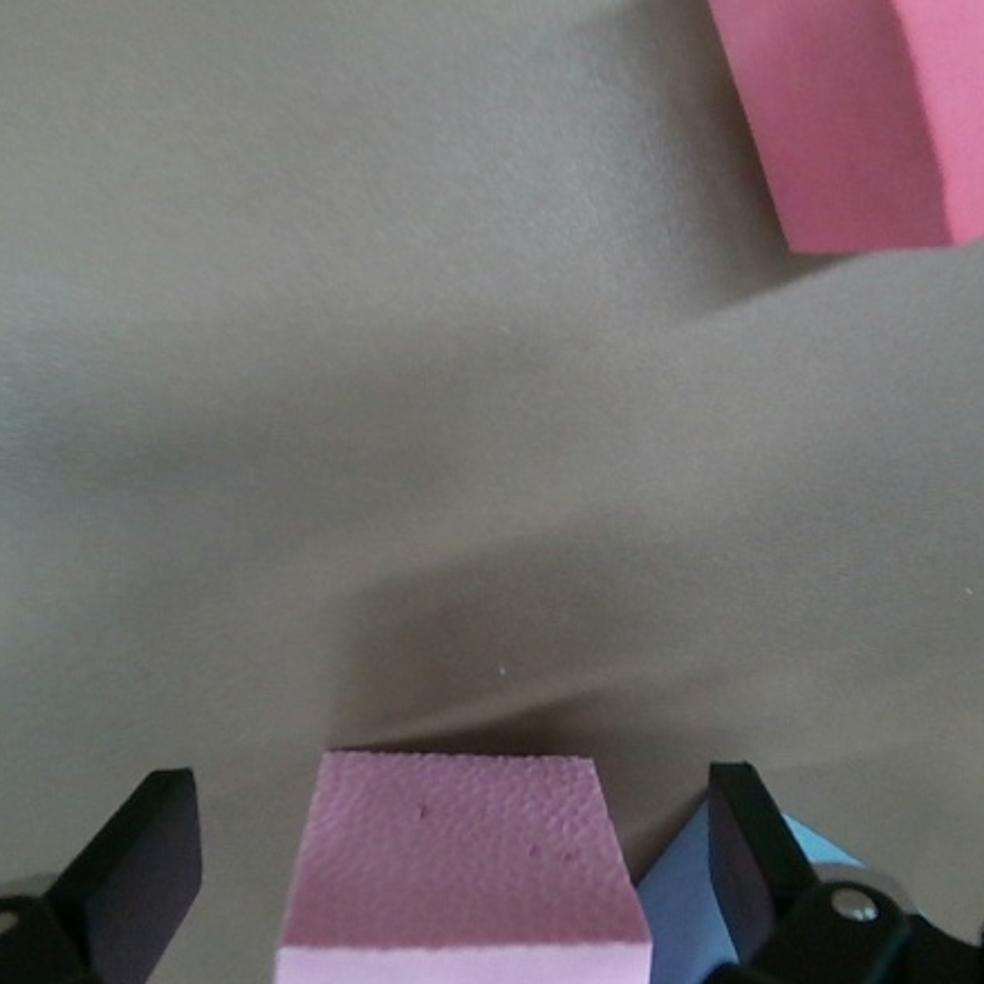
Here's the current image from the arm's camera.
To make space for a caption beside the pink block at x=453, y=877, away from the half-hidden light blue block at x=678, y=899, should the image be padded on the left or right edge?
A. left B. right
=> A.
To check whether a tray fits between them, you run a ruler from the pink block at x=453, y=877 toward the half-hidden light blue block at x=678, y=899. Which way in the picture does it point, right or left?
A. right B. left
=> A.
